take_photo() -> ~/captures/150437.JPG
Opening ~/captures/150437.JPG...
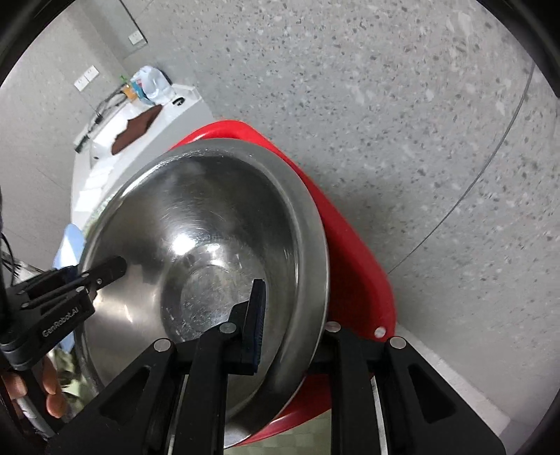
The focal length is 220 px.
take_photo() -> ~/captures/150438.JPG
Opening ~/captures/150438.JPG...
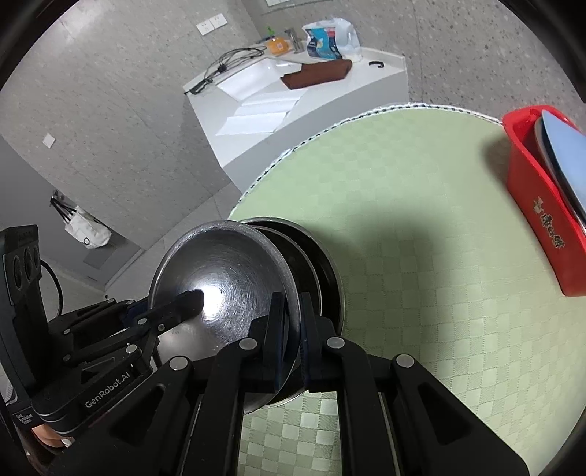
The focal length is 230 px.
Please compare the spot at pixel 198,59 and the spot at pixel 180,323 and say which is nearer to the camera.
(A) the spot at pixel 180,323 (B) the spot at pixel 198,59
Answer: (A)
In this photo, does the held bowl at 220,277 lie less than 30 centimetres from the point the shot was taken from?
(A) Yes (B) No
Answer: (A)
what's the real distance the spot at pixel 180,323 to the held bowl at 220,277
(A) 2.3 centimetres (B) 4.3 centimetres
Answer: (B)
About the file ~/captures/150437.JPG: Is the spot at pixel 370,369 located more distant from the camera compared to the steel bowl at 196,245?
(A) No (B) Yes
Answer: (A)
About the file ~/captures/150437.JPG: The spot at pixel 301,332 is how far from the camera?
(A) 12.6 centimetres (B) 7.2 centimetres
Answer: (B)
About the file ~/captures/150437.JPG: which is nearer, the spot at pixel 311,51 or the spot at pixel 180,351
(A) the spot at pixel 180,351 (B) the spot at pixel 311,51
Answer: (A)
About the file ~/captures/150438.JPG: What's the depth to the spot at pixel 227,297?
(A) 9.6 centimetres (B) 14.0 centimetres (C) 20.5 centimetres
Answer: (B)
